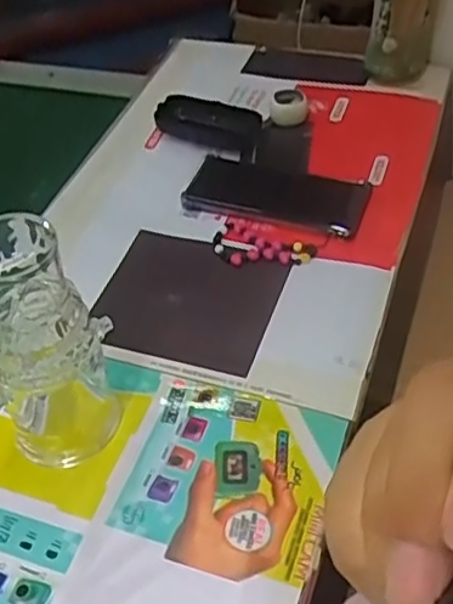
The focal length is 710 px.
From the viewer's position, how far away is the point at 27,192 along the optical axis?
853mm

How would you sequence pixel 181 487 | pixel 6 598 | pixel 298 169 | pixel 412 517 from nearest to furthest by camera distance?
pixel 412 517
pixel 6 598
pixel 181 487
pixel 298 169

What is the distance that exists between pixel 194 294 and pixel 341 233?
0.477 feet

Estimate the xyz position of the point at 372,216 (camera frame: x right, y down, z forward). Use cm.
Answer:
(14.7, -8.5, 73.4)

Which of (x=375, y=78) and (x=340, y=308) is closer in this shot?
(x=340, y=308)

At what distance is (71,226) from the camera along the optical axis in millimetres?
670

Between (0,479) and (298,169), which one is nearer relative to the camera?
(0,479)

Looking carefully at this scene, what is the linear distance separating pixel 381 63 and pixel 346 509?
0.718 metres

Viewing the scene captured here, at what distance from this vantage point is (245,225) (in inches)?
25.73

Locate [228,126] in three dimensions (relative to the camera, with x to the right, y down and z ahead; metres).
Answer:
(0.002, -0.181, 0.752)

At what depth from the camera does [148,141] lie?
2.483 feet

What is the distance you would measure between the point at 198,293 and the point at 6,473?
0.714 ft

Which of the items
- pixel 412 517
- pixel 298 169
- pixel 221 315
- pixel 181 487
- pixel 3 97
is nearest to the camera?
pixel 412 517

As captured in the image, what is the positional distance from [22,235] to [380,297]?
12.23 inches

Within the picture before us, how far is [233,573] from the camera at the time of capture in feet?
1.404

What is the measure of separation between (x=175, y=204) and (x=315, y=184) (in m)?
0.138

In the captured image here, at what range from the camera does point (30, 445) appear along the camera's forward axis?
0.484 m

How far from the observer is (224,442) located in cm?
49.5

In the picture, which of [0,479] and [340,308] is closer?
[0,479]

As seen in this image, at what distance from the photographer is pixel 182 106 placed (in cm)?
76.7

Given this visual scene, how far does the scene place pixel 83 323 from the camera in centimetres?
43.7

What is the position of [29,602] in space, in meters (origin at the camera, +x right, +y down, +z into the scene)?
(-0.121, 0.185, 0.418)

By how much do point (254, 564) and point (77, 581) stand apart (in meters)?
0.112
